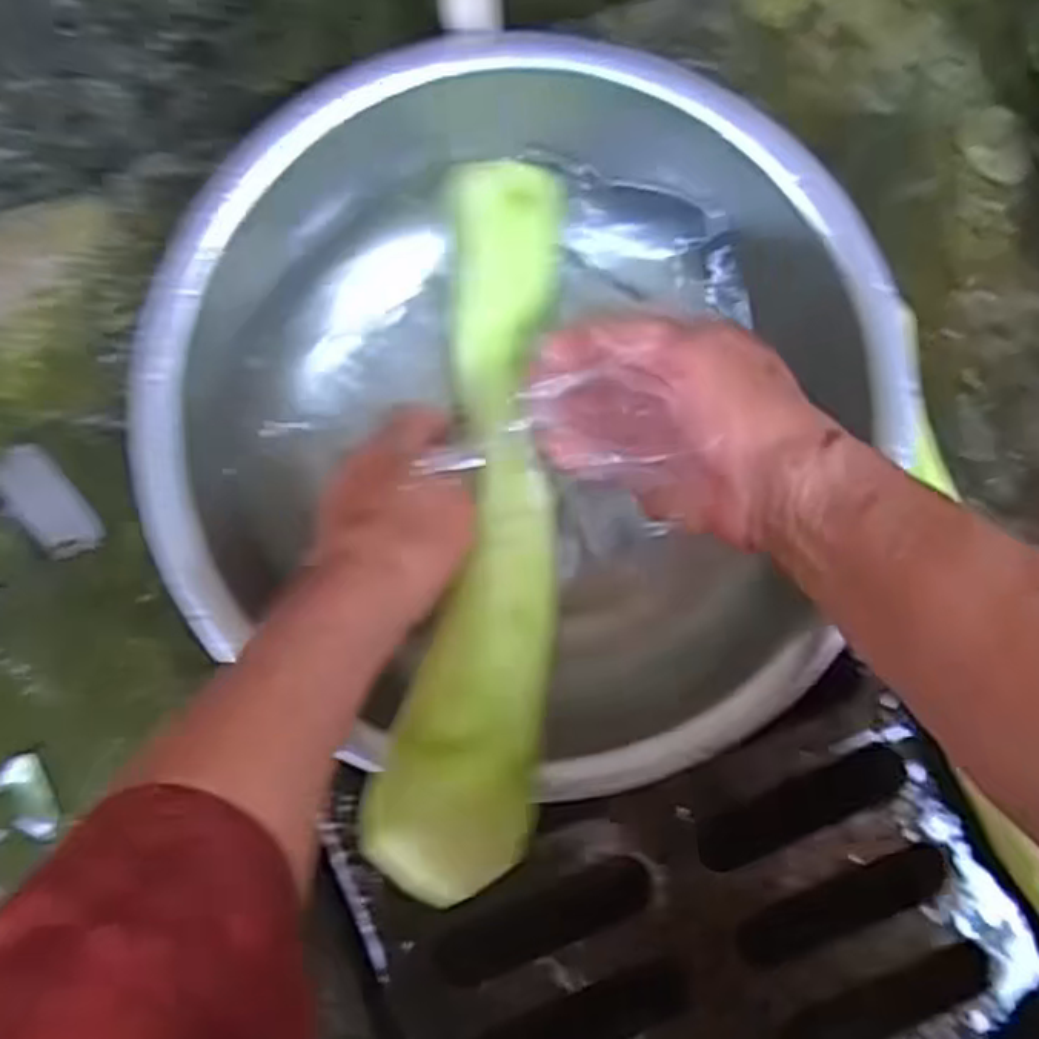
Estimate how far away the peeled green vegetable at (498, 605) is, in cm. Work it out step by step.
Opposite edges: (540, 165), (433, 905)
Physical size ≈ 31.1 cm
Apparent size = √((540 − 433)² + (905 − 165)²) = 748 px
Focal length ≈ 1030 px
Distance = focal length × physical size ÷ apparent size = 1030 × 31.1 ÷ 748 = 42.8 cm
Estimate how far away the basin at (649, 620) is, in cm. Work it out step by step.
Opposite edges: (128, 415), (920, 415)
Physical size ≈ 36.4 cm
Apparent size = 920 − 128 = 792 px
Distance = focal length × physical size ÷ apparent size = 1030 × 36.4 ÷ 792 = 47.3 cm
